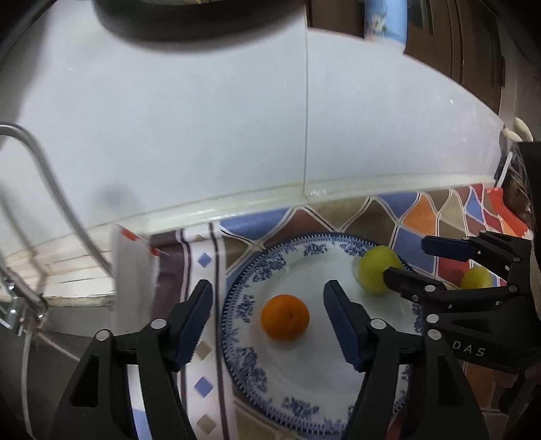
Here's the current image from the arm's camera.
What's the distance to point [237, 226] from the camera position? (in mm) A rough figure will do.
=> 233
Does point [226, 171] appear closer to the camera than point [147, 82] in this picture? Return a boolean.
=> false
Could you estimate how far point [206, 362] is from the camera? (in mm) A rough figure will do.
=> 155
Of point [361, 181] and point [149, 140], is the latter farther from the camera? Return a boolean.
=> false
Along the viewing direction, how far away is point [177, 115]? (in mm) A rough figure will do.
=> 165
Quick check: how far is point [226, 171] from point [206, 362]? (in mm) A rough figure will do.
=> 196
